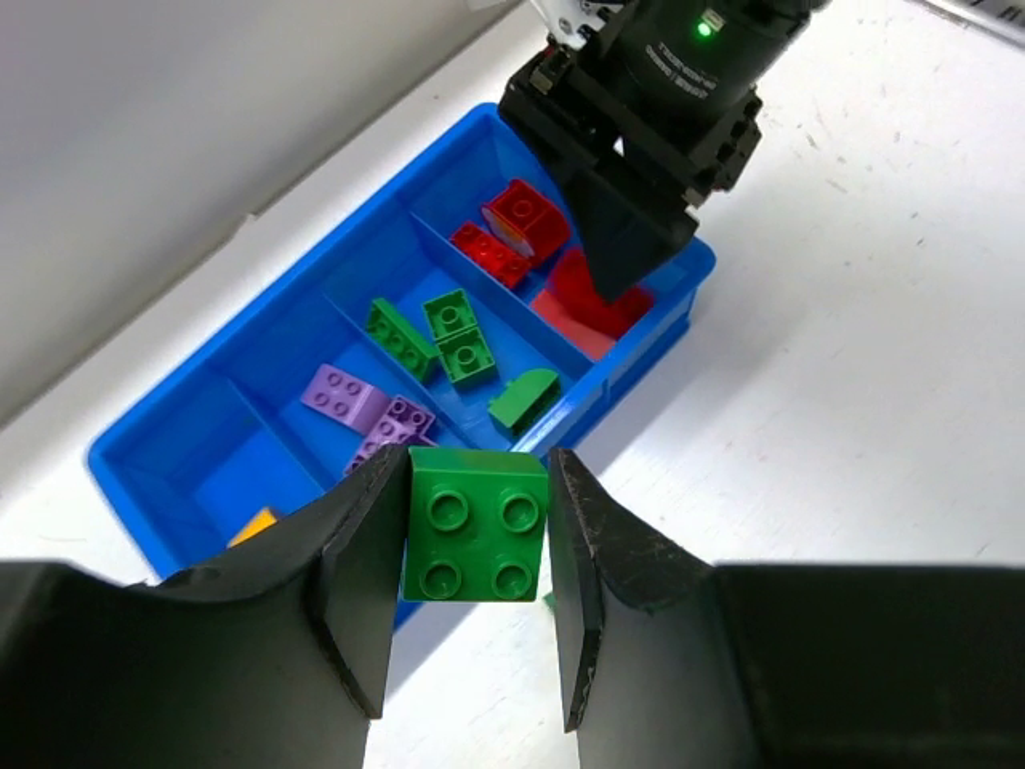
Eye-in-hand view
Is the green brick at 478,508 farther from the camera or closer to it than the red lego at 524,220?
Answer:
closer
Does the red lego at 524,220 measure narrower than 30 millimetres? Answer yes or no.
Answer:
No
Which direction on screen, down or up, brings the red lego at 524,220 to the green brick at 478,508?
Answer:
down
